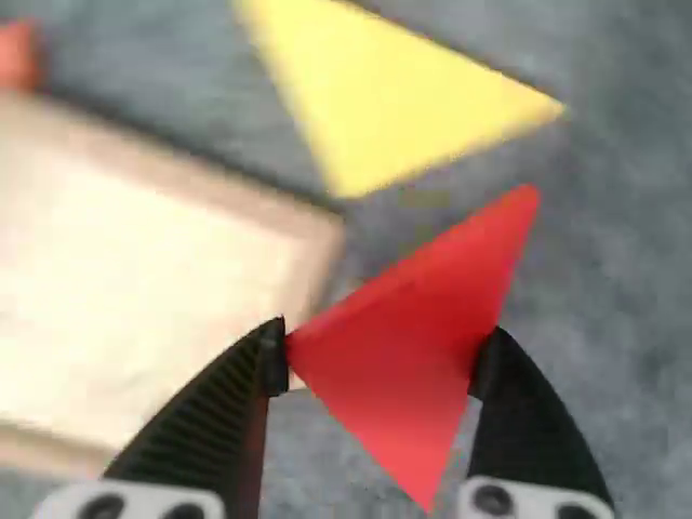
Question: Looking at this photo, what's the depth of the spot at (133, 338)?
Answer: Looks like 6.6 inches.

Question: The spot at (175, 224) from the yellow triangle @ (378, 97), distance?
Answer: About 2.9 inches apart.

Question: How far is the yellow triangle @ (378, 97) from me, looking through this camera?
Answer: Somewhere near 5.7 inches.

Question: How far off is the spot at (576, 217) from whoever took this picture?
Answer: Somewhere near 6.4 inches.

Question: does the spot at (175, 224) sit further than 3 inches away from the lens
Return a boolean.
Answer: True

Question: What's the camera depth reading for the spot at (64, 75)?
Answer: Approximately 6.0 inches.

